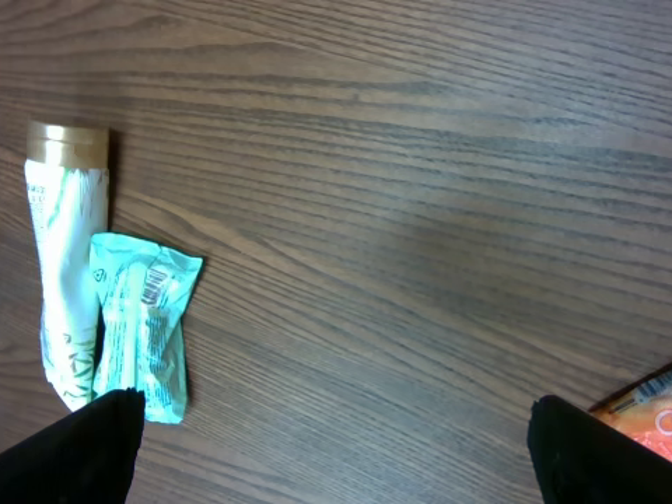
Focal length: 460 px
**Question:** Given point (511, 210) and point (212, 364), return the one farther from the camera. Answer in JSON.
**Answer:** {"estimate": "point (212, 364)"}

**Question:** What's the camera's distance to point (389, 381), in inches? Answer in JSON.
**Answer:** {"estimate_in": 11.4}

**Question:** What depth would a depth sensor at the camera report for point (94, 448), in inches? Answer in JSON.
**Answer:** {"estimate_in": 3.0}

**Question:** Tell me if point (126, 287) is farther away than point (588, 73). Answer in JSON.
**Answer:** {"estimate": true}

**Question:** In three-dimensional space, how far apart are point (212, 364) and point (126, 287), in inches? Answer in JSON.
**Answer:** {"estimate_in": 3.2}

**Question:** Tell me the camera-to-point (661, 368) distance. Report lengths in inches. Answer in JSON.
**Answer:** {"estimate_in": 9.6}

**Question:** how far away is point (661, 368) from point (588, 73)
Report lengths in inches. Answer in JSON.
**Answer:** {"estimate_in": 6.4}

